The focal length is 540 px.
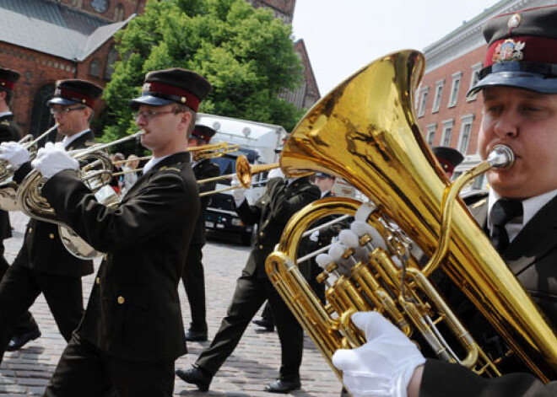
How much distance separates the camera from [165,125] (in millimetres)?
2900

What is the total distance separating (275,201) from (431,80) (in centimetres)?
3042

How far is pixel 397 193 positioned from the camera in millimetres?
1570

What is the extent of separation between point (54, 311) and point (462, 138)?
90.0ft

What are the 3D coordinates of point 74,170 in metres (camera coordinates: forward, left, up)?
(2.67, 1.01, 0.14)

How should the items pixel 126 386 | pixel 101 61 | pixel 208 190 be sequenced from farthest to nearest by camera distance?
1. pixel 101 61
2. pixel 208 190
3. pixel 126 386

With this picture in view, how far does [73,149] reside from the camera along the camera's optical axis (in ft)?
12.8

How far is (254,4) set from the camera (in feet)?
146

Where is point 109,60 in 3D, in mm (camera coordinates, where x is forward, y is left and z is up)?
(34938, 10963, 8967)

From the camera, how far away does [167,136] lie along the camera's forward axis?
288 cm

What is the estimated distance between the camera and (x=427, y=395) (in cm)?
127

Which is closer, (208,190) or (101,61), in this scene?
(208,190)

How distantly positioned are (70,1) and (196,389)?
3920 cm

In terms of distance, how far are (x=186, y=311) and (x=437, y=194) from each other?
5.30 m

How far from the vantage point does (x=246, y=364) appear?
16.2ft

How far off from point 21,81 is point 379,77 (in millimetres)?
33829

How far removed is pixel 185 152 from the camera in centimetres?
288

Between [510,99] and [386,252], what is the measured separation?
57 centimetres

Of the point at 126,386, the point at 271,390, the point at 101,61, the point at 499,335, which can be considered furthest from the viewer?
the point at 101,61

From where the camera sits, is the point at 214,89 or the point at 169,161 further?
the point at 214,89

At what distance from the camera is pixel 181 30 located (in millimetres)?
26875

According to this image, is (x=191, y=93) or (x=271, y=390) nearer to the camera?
(x=191, y=93)

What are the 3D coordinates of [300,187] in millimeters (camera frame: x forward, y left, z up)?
(5055, -210, 103)
